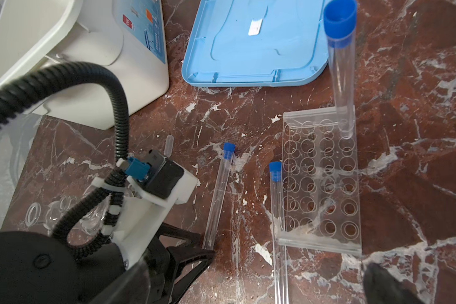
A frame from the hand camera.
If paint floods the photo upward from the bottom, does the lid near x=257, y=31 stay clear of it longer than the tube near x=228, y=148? Yes.
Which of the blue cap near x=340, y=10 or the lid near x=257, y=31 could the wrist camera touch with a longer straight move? The lid.
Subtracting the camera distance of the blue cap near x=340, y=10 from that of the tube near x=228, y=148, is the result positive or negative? Positive.
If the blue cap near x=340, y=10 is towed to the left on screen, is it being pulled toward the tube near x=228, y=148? Yes.
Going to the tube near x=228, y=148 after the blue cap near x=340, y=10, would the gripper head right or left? Left.
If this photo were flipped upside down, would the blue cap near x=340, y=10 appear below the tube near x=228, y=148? Yes.
